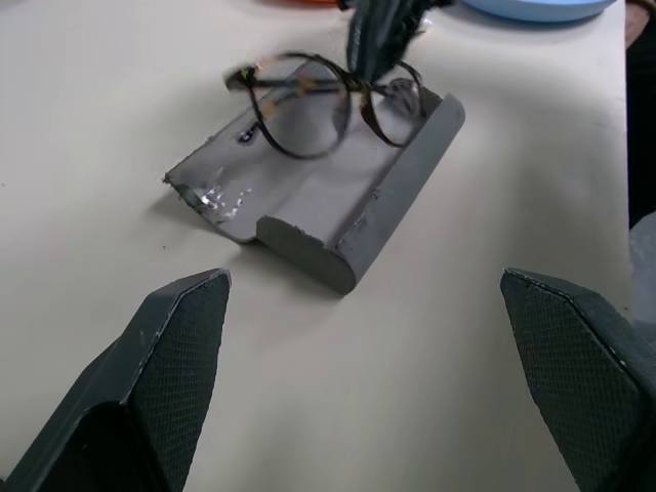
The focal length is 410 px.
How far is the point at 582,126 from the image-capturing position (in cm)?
31.4

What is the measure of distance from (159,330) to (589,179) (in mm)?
301

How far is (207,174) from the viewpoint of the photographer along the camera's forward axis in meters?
0.24

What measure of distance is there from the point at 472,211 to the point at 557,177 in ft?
0.25

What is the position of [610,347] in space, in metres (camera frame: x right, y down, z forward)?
(0.044, 0.016, 0.062)

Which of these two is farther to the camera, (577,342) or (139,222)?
(139,222)

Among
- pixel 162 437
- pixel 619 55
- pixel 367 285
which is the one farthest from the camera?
pixel 619 55

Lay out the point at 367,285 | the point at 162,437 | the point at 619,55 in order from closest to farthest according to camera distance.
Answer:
1. the point at 162,437
2. the point at 367,285
3. the point at 619,55

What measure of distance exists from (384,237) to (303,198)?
0.06m

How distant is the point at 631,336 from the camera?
0.06m

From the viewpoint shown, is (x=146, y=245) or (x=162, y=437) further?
(x=146, y=245)

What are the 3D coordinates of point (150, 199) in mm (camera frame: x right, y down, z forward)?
(-112, -31, 253)

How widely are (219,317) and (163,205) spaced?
178mm

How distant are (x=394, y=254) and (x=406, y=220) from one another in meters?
0.03

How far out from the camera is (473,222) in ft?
0.80

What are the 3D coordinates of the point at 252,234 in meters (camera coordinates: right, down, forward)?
(-0.044, -0.008, 0.234)

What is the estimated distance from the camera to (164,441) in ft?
0.21

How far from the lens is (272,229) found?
0.702 ft

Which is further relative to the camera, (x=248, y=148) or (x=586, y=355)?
(x=248, y=148)

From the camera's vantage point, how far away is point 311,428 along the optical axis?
15.8 cm

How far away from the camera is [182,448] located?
0.07m

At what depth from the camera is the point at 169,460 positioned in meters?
0.07

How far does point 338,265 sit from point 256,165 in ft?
0.32
